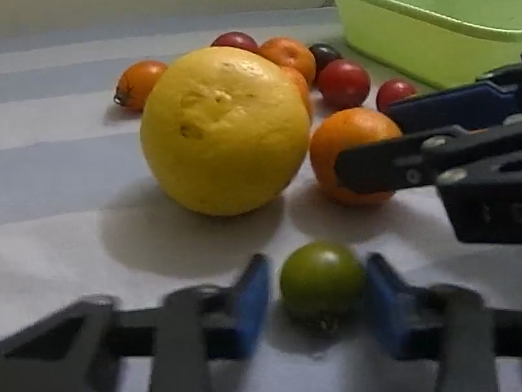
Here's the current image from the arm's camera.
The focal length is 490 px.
[INFO] the large yellow citrus fruit located at 226,125 ↔ the light green basket located at 443,30 distance (inches): 6.8
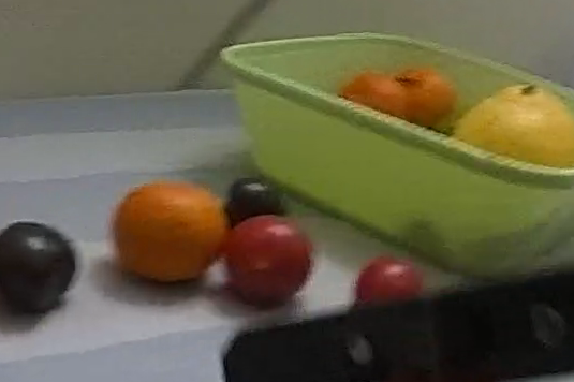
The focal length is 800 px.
[INFO] the light green basket located at 472,210 ↔ the orange fruit located at 167,225 distance (inches): 4.5
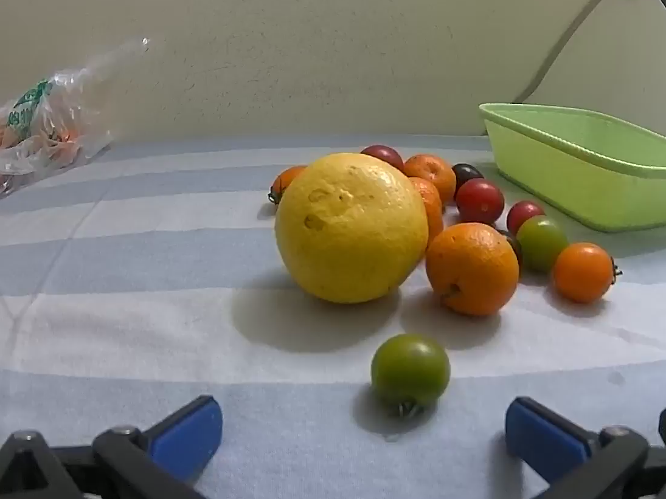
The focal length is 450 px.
[INFO] the small orange located at 472,265 ↔ the green tomato located at 411,366 distance (inches): 2.2
